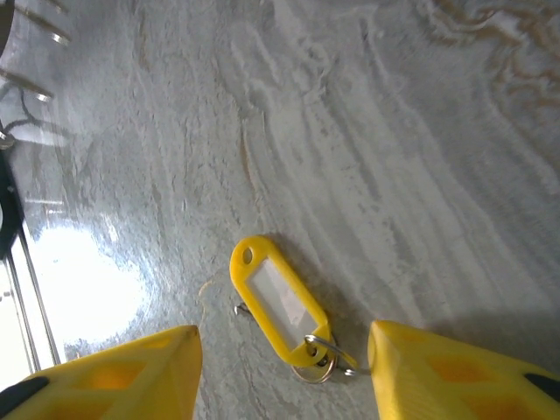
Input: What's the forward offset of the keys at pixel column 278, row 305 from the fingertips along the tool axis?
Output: 2.1 cm.
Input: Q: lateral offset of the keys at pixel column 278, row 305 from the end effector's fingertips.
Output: Left 0.2 cm.
